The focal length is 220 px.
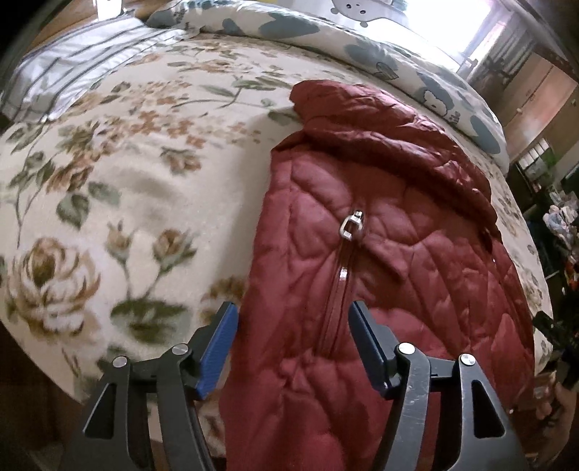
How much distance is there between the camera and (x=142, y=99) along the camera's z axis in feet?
0.844

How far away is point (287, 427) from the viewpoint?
9.6 cm

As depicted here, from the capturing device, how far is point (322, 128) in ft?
0.737

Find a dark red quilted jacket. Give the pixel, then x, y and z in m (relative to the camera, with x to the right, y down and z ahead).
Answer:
(398, 275), at (0.086, 0.024, 0.158)

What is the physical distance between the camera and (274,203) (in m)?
0.169

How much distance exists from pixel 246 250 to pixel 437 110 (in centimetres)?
96.6

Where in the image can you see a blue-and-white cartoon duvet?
(362, 47)

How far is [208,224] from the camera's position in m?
0.184

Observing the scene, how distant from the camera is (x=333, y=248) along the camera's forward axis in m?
0.162

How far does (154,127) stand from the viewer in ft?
0.746

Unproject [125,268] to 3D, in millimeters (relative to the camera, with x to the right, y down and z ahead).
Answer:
(-129, 20, 142)

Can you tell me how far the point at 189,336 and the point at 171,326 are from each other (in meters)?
0.015

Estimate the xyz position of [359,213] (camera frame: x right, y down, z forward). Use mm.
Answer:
(62, -26, 187)

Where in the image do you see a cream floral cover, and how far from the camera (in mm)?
(108,180), 172 mm

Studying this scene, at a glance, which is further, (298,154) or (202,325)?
(298,154)

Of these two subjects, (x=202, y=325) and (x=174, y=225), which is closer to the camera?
(x=202, y=325)

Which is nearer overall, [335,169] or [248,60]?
[335,169]

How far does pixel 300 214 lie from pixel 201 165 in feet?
0.415

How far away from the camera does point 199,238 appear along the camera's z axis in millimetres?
175

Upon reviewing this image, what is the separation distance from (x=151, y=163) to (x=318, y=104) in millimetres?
213
